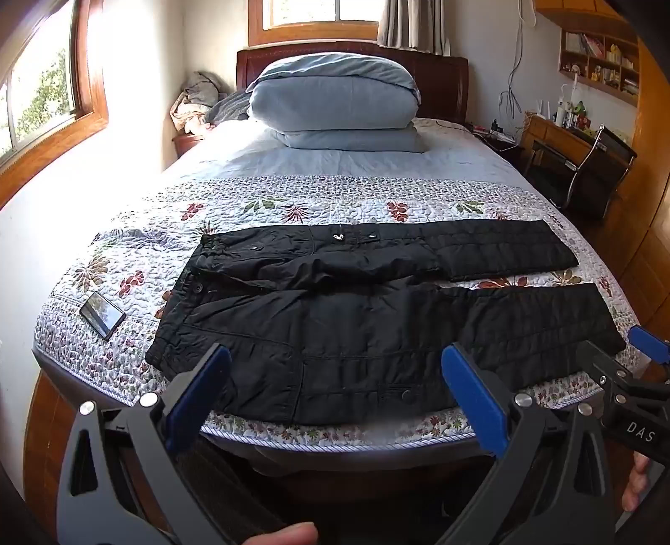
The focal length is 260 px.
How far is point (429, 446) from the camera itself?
0.263 m

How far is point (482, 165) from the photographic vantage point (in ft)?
3.174

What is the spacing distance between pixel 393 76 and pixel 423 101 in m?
0.929

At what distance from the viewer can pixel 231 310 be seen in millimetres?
377

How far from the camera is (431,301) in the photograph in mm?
394

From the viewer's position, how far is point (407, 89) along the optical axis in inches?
34.37

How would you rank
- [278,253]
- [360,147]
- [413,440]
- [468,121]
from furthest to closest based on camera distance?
1. [468,121]
2. [360,147]
3. [278,253]
4. [413,440]

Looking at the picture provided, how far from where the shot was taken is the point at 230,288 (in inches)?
16.23

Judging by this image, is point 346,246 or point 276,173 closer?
point 346,246

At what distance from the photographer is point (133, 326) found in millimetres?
367

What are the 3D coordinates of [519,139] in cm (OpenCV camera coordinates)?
(167.5, -121.4, 168.0)

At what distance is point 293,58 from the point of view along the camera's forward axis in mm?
827

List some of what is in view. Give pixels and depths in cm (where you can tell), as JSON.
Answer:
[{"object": "floral quilt", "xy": [293, 209], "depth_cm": 67.1}, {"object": "phone", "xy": [102, 315]}]

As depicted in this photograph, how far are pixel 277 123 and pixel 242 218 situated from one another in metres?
0.539

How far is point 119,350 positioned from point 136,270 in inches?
8.53

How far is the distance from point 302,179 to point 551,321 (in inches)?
31.09

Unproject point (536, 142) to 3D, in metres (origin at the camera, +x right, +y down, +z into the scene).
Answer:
(1.213, -0.790, 1.054)

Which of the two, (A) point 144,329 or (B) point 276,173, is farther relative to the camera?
(B) point 276,173
